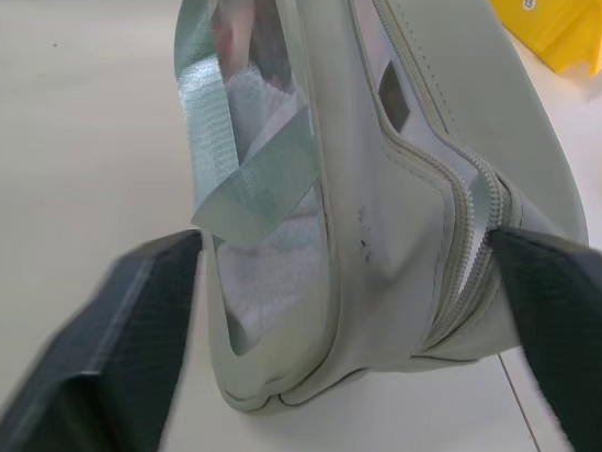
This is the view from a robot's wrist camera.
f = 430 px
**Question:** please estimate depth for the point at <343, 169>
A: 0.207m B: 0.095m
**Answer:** B

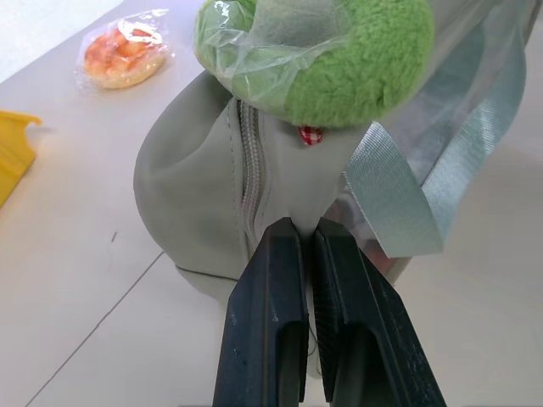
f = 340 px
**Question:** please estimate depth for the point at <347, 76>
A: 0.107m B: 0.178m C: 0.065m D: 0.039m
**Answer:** C

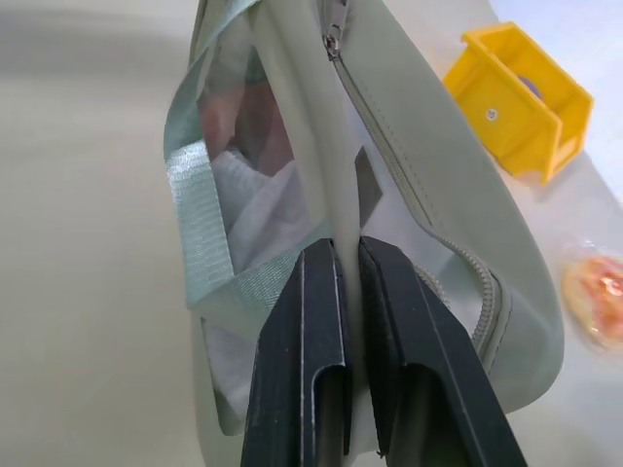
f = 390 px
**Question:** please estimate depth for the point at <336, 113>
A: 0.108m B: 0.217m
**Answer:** A

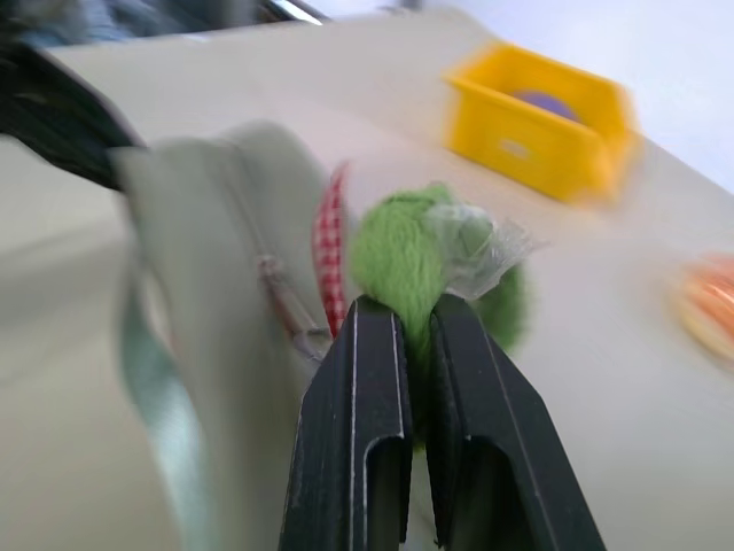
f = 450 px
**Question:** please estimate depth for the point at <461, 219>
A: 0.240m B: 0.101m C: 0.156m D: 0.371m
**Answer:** B

